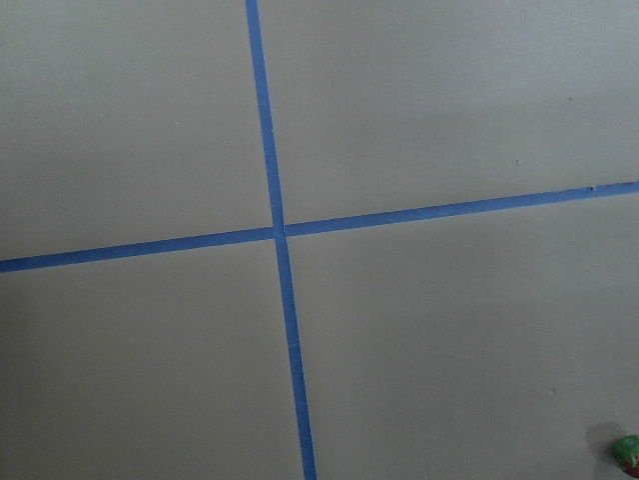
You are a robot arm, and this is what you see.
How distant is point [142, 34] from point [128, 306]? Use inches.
Best guess: 8.8in.
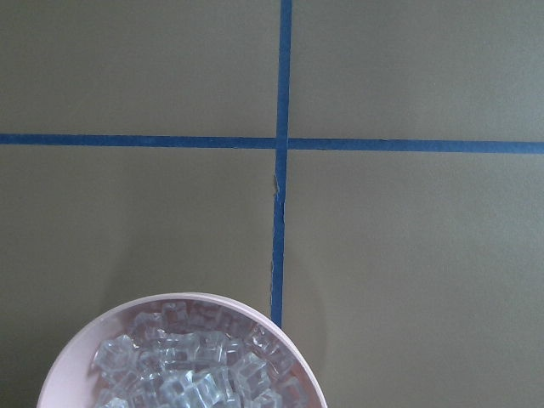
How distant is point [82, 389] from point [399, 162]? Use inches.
Best guess: 12.6in.
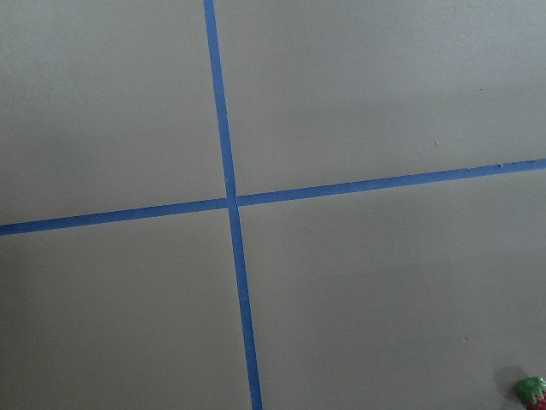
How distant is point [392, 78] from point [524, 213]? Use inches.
Best guess: 7.3in.
